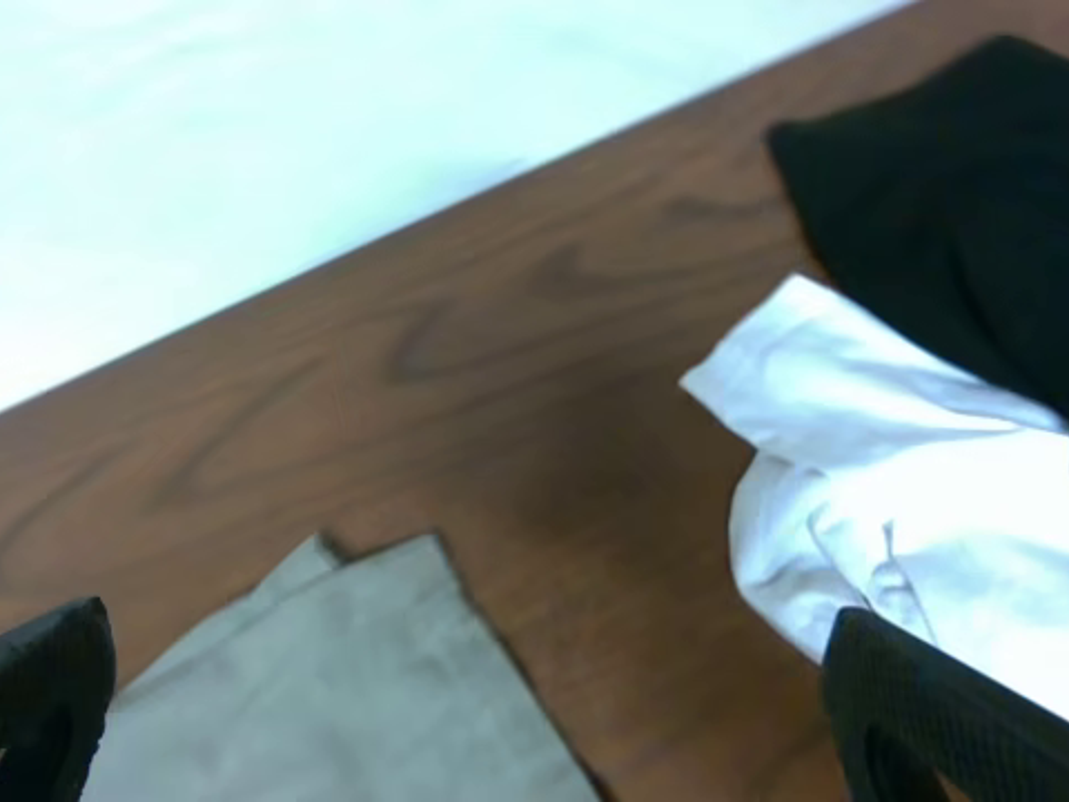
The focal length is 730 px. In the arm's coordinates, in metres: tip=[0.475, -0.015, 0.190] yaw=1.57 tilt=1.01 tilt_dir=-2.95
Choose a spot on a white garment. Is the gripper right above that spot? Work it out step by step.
White garment: pixel (911, 511)
Going straight down, the gripper lands at: (629, 777)
Gap right in the image ≈ 0.111 m
Gap up in the image ≈ 0.081 m
Image right, in the arm's axes = (cos(yaw), sin(yaw)) = (cos(1.57), sin(1.57)) = (0.001, 1.000)
Image up, in the arm's axes = (-sin(yaw), cos(yaw)) = (-1.000, 0.001)
Move = gap right × image right + gap up × image up = 0.111 × (0.001, 1.000) + 0.081 × (-1.000, 0.001) = (-0.081, 0.111) m
Target = tip + move = (0.475, -0.015) + (-0.081, 0.111) = (0.394, 0.096) m
Length of the move = √((-0.081)² + 0.111²) = 0.137 m
Lined up (within 0.02 m)? 0.137 ≥ 0.02, so no
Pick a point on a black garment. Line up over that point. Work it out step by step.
Black garment: pixel (987, 188)
Going straight down, the gripper lands at: (629, 777)
Gap right in the image ≈ 0.183 m
Gap up in the image ≈ 0.227 m
Image right, in the arm's axes = (cos(yaw), sin(yaw)) = (cos(1.57), sin(1.57)) = (0.001, 1.000)
Image up, in the arm's axes = (-sin(yaw), cos(yaw)) = (-1.000, 0.001)
Move = gap right × image right + gap up × image up = 0.183 × (0.001, 1.000) + 0.227 × (-1.000, 0.001) = (-0.227, 0.183) m
Target = tip + move = (0.475, -0.015) + (-0.227, 0.183) = (0.248, 0.168) m
Length of the move = √((-0.227)² + 0.183²) = 0.292 m
Lined up before moving (within 0.02 m)? 0.292 ≥ 0.02, so no
